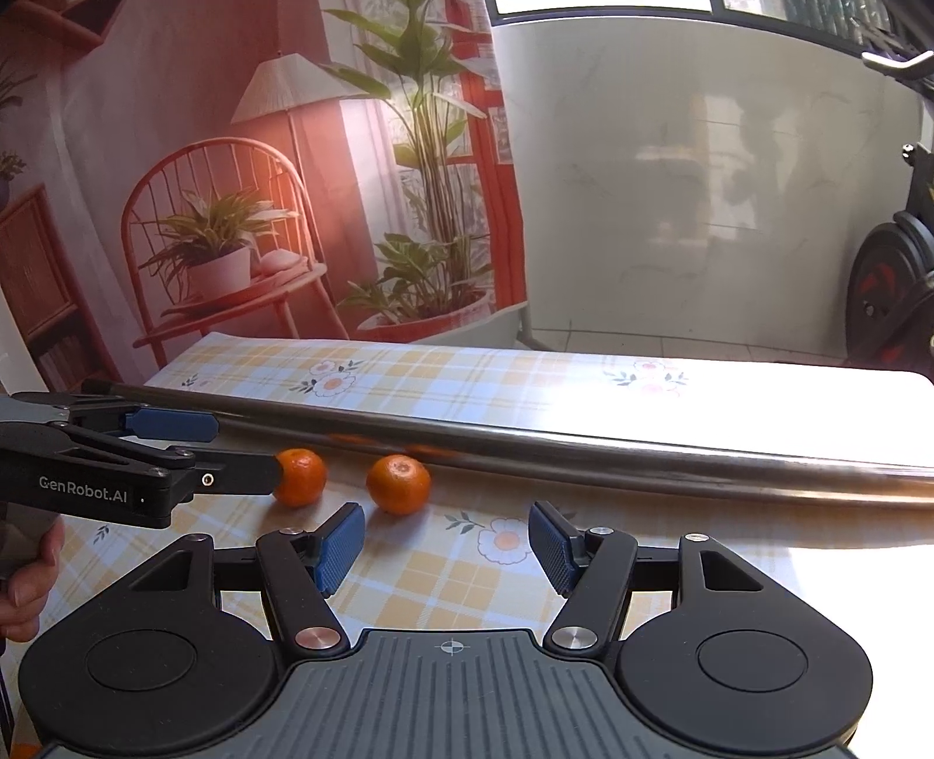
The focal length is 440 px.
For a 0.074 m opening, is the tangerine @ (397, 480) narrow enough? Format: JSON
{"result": true}
